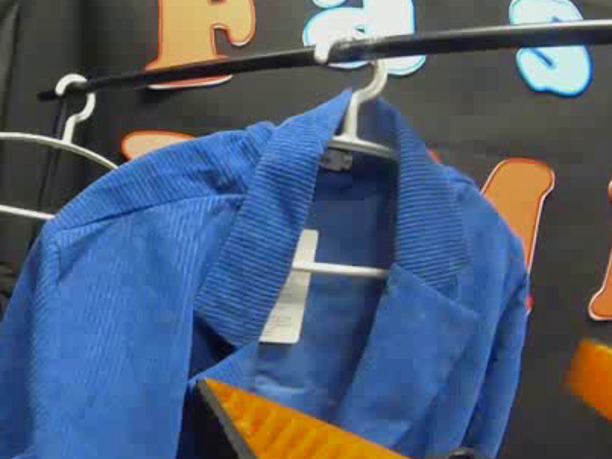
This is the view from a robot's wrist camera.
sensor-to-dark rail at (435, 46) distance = 309 mm
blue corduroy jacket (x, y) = (161, 335)
